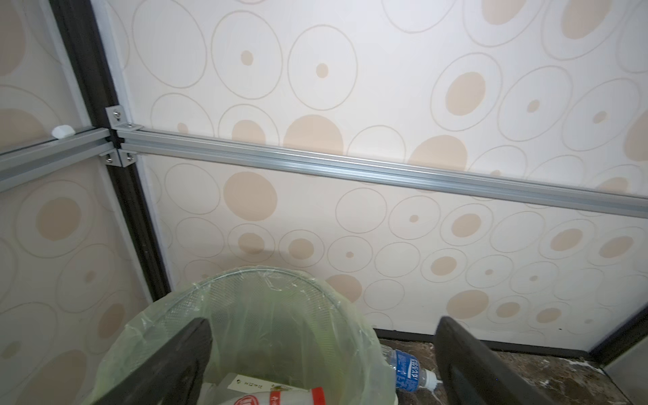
What's the distance from my viewpoint to point x=285, y=184? Answer: Somewhere near 43.5 centimetres.
Which one's nearer, point x=545, y=279 or point x=576, y=349? Answer: point x=545, y=279
Quick one: depth of point x=492, y=28? Answer: Roughly 31.0 centimetres.
For the log: distance between point x=492, y=28 and point x=490, y=198? Answer: Looks like 27.1 centimetres.
Let me know the depth of point x=490, y=198. Answer: About 44.3 centimetres.
How far into the scene is point x=87, y=263, counting from the camera? Answer: 37.7 centimetres.
